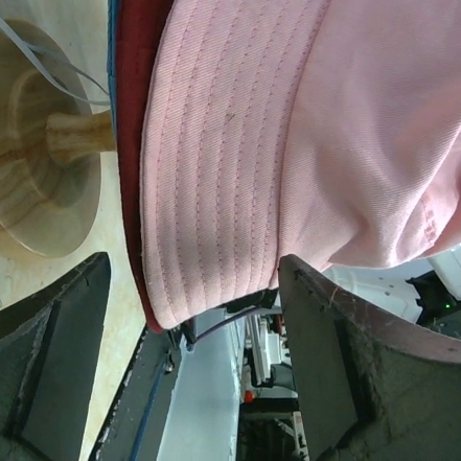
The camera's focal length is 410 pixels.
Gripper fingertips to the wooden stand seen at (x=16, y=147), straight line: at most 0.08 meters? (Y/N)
N
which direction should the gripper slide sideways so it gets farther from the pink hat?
left
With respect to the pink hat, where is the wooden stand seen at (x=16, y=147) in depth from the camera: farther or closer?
farther
